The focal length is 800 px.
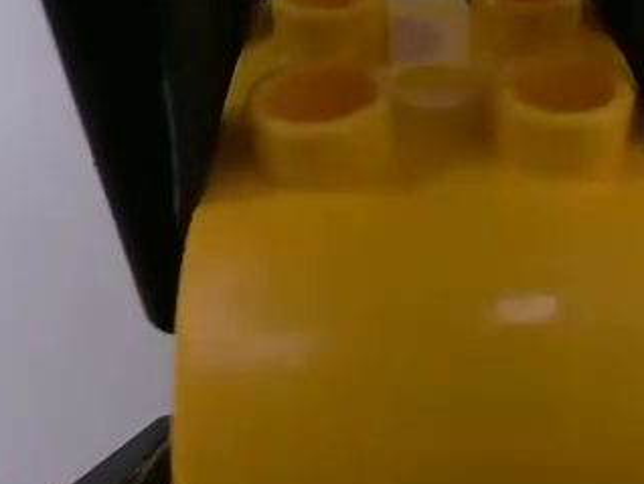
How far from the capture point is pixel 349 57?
0.211ft

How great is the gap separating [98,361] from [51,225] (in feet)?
0.103

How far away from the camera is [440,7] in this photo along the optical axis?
0.070 m

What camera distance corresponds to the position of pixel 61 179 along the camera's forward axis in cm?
15.4

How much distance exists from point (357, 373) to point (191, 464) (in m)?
0.012

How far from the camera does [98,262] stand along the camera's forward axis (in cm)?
14.0

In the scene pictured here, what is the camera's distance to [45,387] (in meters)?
0.125

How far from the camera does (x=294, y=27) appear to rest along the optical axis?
0.064 meters

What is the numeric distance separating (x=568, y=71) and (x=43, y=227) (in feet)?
0.368

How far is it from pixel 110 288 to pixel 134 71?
0.090 meters

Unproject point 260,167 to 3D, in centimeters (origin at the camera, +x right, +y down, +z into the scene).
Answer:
(-0.4, -0.5, 5.6)

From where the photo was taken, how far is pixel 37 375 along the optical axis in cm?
12.6

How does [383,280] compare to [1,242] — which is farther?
[1,242]

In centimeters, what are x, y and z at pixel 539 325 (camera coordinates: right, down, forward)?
(1.3, 0.5, 4.8)

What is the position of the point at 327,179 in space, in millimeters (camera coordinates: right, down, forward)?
(0, -4, 54)

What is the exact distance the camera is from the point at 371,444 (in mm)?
50

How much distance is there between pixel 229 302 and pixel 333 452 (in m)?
0.011

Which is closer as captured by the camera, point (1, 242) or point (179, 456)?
point (179, 456)

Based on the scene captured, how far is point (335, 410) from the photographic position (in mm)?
50

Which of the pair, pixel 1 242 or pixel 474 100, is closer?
pixel 474 100
